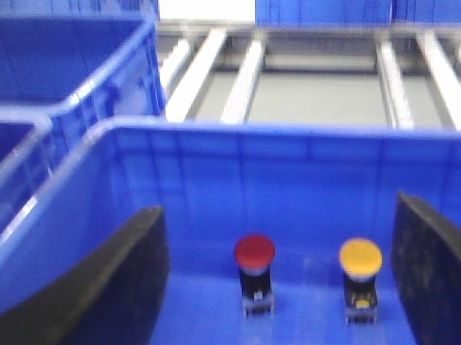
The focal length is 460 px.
[request] Along the gripper's pointing direction, would the red-capped button located at column 255, row 250 lie beyond a 600 millimetres advance? Yes or no?
[reply] No.
[request] Tell me the distance between the camera and the yellow button located at column 359, row 253. (Unit: millimeters)
[reply] 422 millimetres.
[request] left or right of the jaws: the red-capped button located at column 255, row 250
[reply] Should be left.
